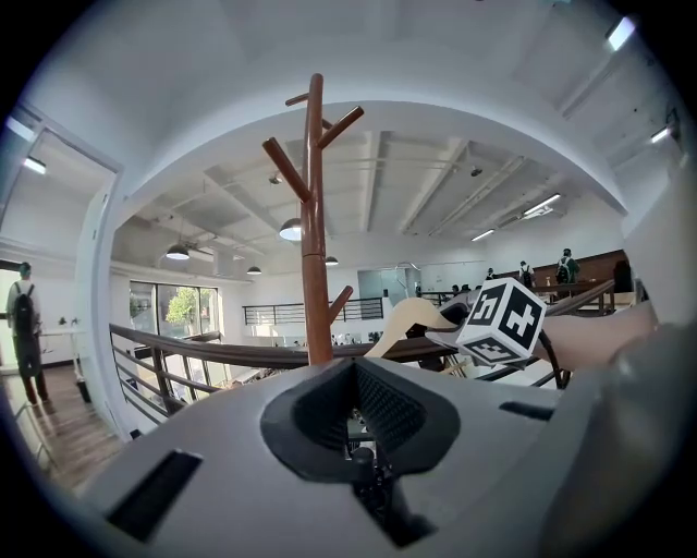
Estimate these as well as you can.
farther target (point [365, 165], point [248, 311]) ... point [248, 311]
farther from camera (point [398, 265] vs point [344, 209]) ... point [398, 265]
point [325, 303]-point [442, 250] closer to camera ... point [325, 303]
